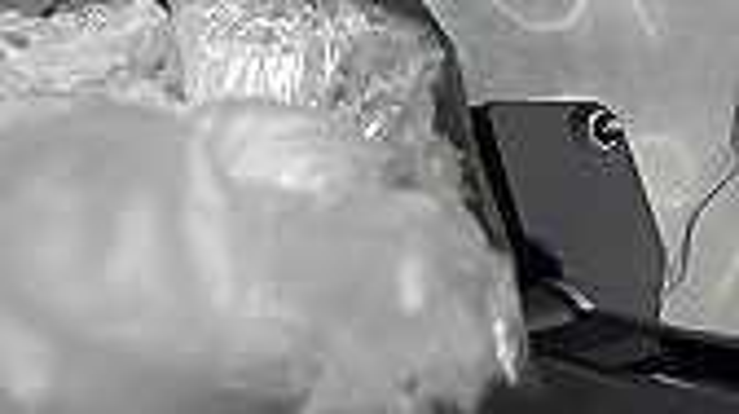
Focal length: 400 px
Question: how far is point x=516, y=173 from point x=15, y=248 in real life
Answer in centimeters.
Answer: 49.4

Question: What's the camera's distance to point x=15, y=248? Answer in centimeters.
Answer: 11.9

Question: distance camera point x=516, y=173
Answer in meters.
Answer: 0.511

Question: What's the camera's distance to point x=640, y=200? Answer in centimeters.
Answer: 56.3

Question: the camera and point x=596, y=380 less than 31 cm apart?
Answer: yep

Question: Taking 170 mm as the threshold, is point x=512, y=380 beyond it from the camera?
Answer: yep

